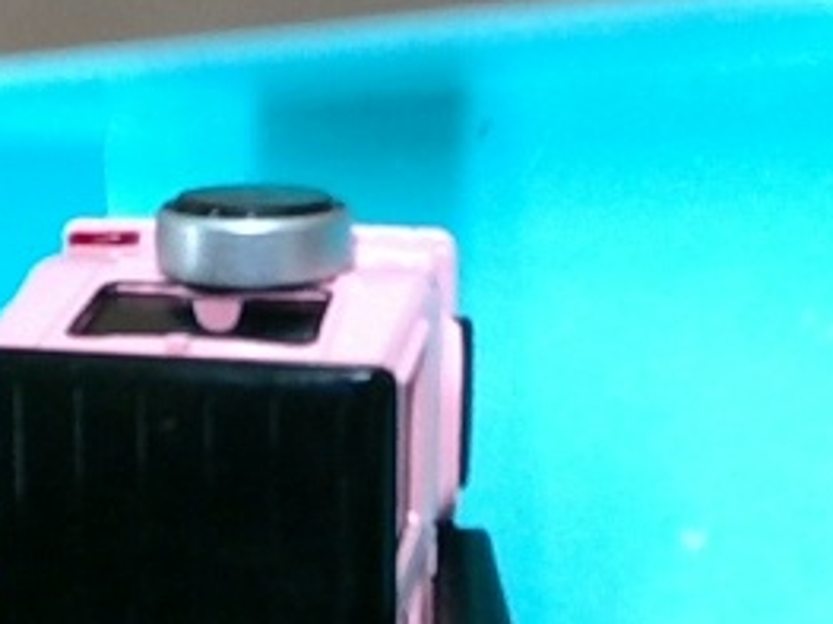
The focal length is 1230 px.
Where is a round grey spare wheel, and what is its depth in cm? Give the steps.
Location: (254, 235)
Edges: (156, 237), (349, 237)
Apparent size = 349 − 156 = 193 px
Actual size ≈ 2.1 cm
Distance from the camera = focal length × actual size ÷ apparent size = 1230 × 2.1 ÷ 193 = 13.4 cm
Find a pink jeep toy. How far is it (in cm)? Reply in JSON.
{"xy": [226, 559], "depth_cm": 12.1}
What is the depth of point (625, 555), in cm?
29.8
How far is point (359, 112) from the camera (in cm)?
31.3
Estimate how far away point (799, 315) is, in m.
0.28
